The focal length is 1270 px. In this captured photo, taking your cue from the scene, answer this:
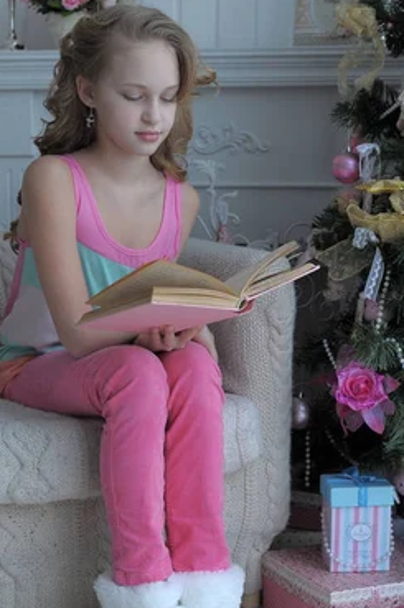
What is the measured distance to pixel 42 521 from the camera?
6.90 ft

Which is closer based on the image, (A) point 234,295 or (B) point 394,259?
(A) point 234,295

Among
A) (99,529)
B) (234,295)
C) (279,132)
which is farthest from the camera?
(279,132)

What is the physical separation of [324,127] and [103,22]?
0.92m

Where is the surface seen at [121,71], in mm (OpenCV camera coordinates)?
(-139, -400, 2195)

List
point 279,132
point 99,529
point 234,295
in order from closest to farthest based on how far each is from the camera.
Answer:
point 234,295, point 99,529, point 279,132

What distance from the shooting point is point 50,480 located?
2.03 meters

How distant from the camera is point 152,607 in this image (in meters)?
1.86

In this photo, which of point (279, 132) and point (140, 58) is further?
point (279, 132)

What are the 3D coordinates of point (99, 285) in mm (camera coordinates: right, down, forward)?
(-180, -32, 2248)

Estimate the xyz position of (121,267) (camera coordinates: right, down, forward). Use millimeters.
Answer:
(-143, -64, 2259)

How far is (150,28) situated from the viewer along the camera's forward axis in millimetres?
2203

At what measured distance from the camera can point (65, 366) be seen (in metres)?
2.10

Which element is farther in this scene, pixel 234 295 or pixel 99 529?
pixel 99 529

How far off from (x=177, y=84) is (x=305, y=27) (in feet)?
2.74

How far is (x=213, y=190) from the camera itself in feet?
10.1

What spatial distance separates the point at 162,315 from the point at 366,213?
565 mm

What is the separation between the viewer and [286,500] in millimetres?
2319

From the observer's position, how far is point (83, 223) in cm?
224

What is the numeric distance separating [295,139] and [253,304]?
103 centimetres

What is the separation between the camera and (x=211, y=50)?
9.87 ft

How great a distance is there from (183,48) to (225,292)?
62 cm

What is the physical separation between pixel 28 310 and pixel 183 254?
37 centimetres
